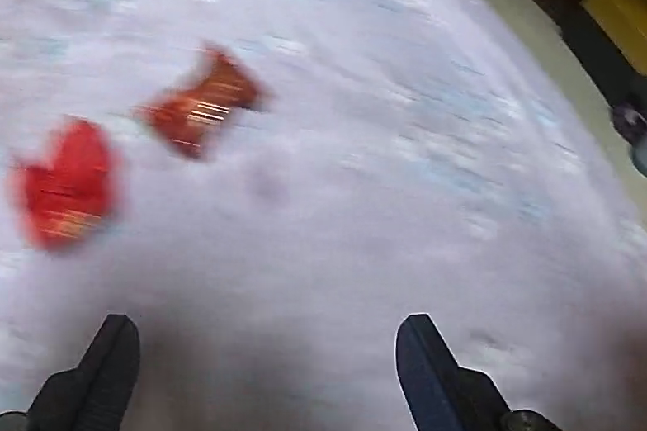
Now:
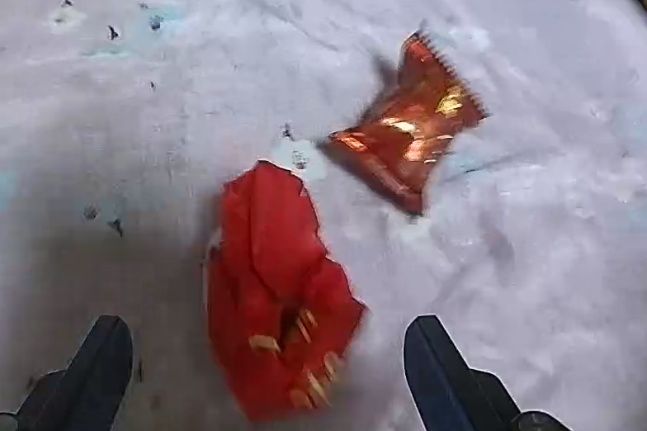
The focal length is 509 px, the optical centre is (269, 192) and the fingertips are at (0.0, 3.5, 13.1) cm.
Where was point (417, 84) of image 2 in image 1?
[208, 77]
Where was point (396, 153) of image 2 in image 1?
[181, 121]
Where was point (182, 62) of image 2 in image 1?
[66, 73]
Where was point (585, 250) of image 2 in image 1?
[357, 195]
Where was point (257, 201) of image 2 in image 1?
[63, 139]
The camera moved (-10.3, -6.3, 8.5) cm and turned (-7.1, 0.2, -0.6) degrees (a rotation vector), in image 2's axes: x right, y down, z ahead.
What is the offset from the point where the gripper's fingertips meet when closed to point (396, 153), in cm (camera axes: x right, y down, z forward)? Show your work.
Same point in image 1: (181, 121)
Lens distortion: small
Corrected for the turn = (181, 121) rotated by (7.1, -0.2, 0.6) degrees = (178, 54)
Disparity in x = 178 - 396 = -218 px
Pixels from centre = 178 - 269 = -91 px
Depth = (focal length * move right - pixels from centre * move ahead) / disparity = (509 * (-10.3) - (-91) * 8.5) / (-218) = (-5242.7 - (-773.5)) / (-218) = -4469.2 / (-218) = 20.5 cm
Right of the camera = (x - centre x) * depth / focal length = (396 - 269) * 20.5 / 509 = 5.1 cm
Down from the camera = (y - centre y) * depth / focal length = (153 - 192) * 20.5 / 509 = -1.6 cm
From the fingertips = (right, down, depth) - fingertips = (5.1, -1.6, 20.5) - (0.0, 3.5, 13.1) = (5.1, -5.1, 7.4) cm
Is that point where the fingertips would close? no
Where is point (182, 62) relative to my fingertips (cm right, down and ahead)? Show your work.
Same point in image 1: (66, 73)
Lens distortion: too large to triangulate
Estimated depth ≈ 23.1 cm
Right of the camera ≈ -4.1 cm
Down from the camera ≈ -6.1 cm
From the fingertips = (right, down, depth) - fingertips = (-4.1, -6.1, 23.1) - (0.0, 3.5, 13.1) = (-4.1, -9.6, 10.0) cm
Is that point where the fingertips would close? no
